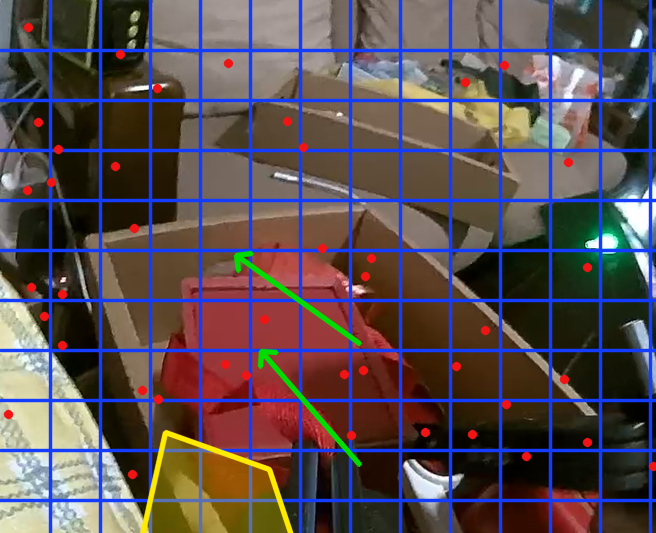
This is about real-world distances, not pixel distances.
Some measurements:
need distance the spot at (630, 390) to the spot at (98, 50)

Estimated: 17.5 inches.

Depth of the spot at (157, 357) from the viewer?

Approximately 14.2 inches.

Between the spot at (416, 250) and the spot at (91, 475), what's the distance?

Estimated: 12.2 inches.

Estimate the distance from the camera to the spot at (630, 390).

That's 4.8 inches.

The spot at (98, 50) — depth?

About 14.2 inches from the camera.

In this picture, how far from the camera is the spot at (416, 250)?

Approximately 14.9 inches.

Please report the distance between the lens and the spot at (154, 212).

The spot at (154, 212) sits about 15.9 inches away.

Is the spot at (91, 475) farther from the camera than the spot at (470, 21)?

nope

